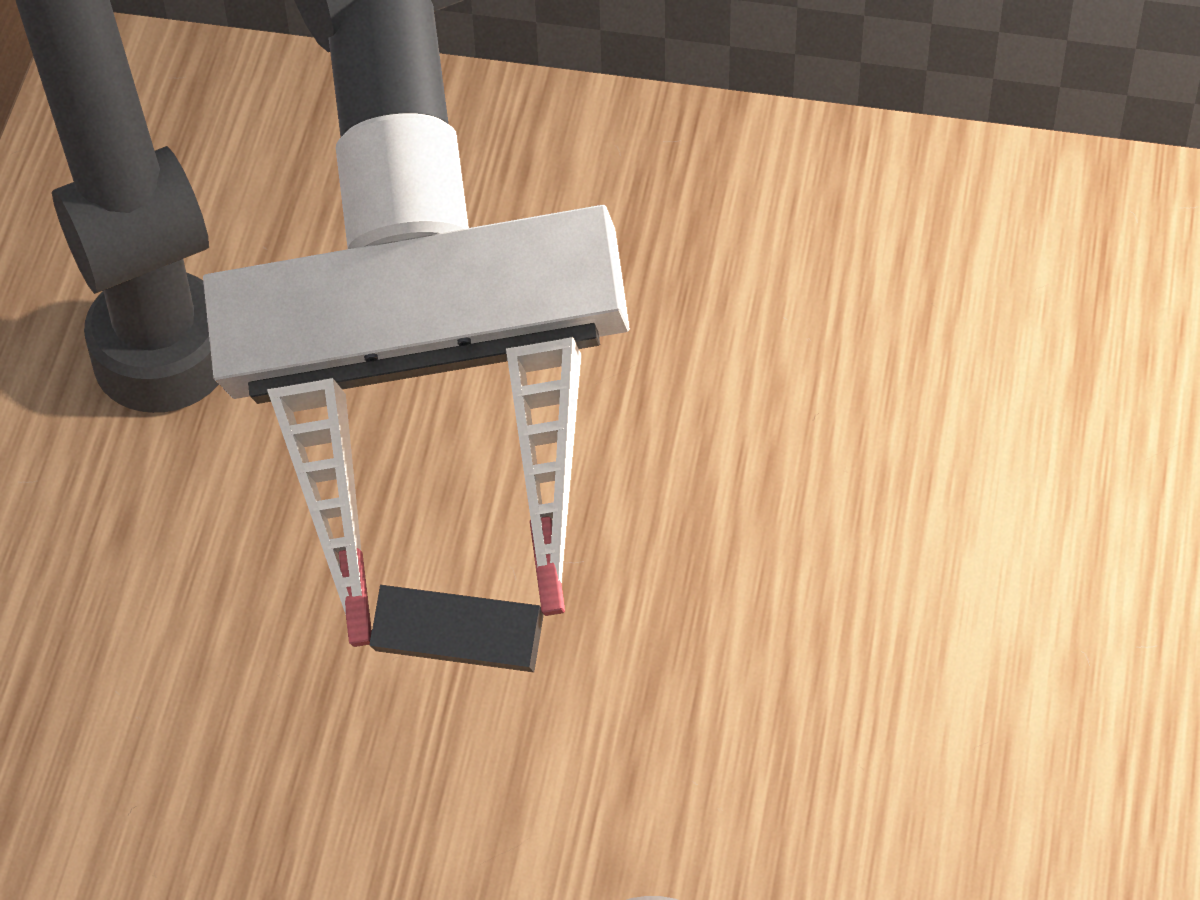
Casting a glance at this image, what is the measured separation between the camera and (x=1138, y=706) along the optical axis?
1.319 metres

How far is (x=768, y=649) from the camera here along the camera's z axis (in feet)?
4.398

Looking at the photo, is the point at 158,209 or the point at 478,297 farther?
the point at 158,209

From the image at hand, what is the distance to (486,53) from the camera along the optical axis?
1556 mm

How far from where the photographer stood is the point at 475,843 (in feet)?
4.217

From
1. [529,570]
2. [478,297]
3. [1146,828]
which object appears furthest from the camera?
[529,570]

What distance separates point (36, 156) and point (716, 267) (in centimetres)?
36.1

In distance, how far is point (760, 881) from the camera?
1.272m

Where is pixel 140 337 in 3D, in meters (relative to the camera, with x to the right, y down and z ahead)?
(-0.219, -0.054, 1.398)

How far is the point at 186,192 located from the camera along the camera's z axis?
1.339 metres

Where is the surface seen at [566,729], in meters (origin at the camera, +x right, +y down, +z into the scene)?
(-0.015, 0.126, 1.318)

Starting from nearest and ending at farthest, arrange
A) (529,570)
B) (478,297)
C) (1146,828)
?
(478,297), (1146,828), (529,570)

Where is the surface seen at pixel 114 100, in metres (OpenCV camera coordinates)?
(-0.215, -0.155, 1.299)

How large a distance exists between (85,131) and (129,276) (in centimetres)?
7.8

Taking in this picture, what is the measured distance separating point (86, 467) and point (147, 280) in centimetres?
10.4

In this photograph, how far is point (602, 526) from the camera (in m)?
1.382

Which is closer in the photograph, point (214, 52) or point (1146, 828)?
point (1146, 828)

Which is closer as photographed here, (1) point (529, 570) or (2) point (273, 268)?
(2) point (273, 268)

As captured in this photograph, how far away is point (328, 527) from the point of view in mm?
1047

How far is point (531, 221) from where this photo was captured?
104.8 centimetres

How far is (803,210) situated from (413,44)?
1.501 ft

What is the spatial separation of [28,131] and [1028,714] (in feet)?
2.000

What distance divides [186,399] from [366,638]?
41.8 cm
